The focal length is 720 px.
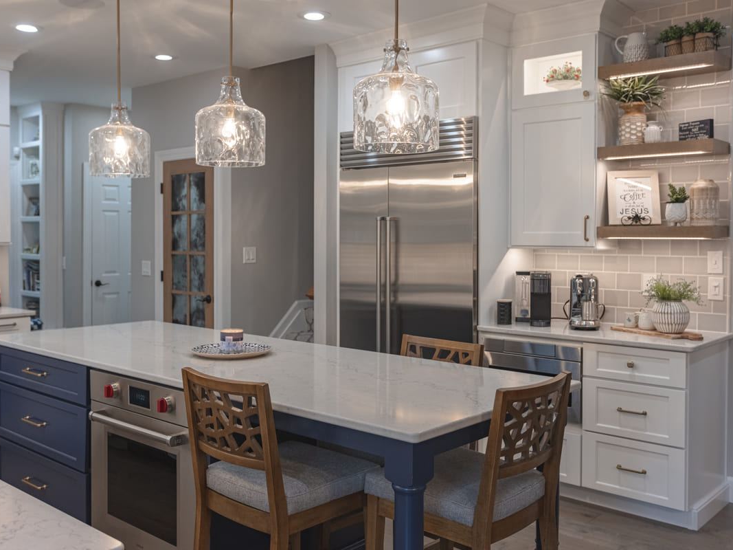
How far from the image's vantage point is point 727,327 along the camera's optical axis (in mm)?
3796

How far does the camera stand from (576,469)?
3.75 meters

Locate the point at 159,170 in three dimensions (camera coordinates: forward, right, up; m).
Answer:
(6.04, -1.74, 0.88)

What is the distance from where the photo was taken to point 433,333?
4302 millimetres

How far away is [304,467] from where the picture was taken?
2271 millimetres

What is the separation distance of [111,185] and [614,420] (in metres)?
5.74

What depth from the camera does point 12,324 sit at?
4781mm

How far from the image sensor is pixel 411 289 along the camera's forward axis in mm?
4375

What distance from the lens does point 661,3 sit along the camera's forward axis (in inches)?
156

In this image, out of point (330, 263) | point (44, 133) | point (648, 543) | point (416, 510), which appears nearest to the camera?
point (416, 510)

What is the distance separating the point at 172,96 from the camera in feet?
19.4

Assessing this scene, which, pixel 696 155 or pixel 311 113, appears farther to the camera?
pixel 311 113

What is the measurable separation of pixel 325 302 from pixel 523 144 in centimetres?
167

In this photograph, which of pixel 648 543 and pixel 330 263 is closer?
pixel 648 543

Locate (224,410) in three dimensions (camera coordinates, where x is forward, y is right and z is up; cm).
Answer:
(209, -41, -39)

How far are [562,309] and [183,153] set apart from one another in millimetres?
3228

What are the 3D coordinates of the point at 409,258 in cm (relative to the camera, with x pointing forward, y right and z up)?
(437, 26, 10)

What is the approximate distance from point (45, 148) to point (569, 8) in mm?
5264

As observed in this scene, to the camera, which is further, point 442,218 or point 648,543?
point 442,218

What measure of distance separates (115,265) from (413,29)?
178 inches

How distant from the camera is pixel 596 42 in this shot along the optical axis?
3.92 meters

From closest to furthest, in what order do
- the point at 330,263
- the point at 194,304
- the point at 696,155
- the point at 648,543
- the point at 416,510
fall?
the point at 416,510, the point at 648,543, the point at 696,155, the point at 330,263, the point at 194,304

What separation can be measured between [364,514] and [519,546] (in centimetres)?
102
